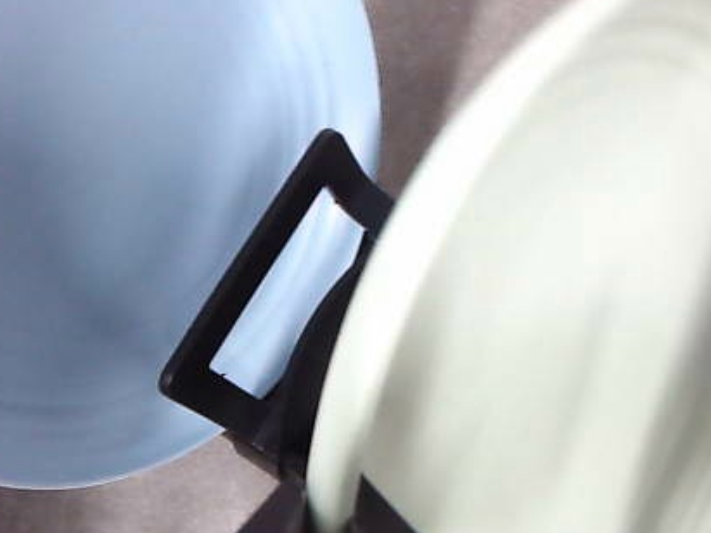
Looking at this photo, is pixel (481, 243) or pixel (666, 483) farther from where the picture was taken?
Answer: Pixel (666, 483) is more distant.
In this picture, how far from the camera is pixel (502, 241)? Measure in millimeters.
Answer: Its depth is about 145 millimetres.
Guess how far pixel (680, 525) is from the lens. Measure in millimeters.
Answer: Close to 205 millimetres.
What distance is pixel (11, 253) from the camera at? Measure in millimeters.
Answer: Its depth is about 237 millimetres.
